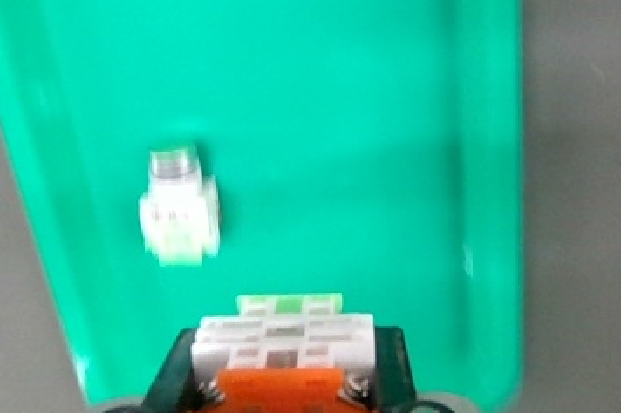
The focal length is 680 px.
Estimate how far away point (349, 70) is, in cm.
35.8
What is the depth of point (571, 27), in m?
0.345
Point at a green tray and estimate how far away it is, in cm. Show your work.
Location: (349, 30)
Edge pixels: (3, 135), (523, 122)
Size in the image = √((523 − 3)² + (135 − 122)²) = 520 px
Actual size ≈ 26.7 cm
Distance from the camera = focal length × actual size / size in the image = 680 × 26.7 / 520 = 34.9 cm
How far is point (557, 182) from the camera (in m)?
0.378
